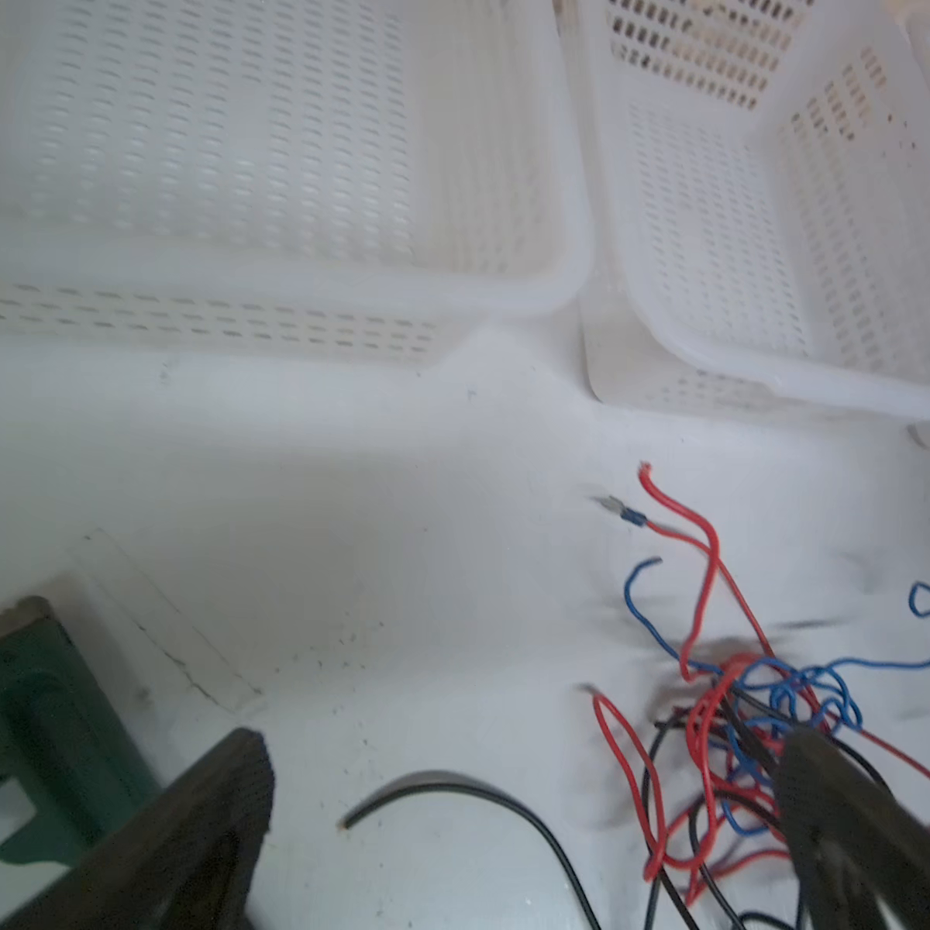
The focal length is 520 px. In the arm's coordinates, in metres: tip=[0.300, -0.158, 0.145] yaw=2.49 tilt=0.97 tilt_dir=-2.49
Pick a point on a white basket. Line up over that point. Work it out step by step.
White basket: at (302, 176)
Spot straight below the gripper: (399, 749)
Error right in the picture ≈ -0.080 m
Error up in the picture ≈ 0.257 m
Picture right, in the arm's axes = (cos(yaw), sin(yaw)) = (cos(2.49), sin(2.49)) = (-0.795, 0.606)
Picture up, in the arm's axes = (-sin(yaw), cos(yaw)) = (-0.606, -0.795)
Move = error right × picture right + error up × picture up = -0.080 × (-0.795, 0.606) + 0.257 × (-0.606, -0.795) = (-0.092, -0.253) m
Target = tip + move = (0.300, -0.158) + (-0.092, -0.253) = (0.208, -0.411) m
Length of the move = √((-0.092)² + (-0.253)²) = 0.269 m
Lined up before the move (within 0.02 m)? 0.269 ≥ 0.02, so no
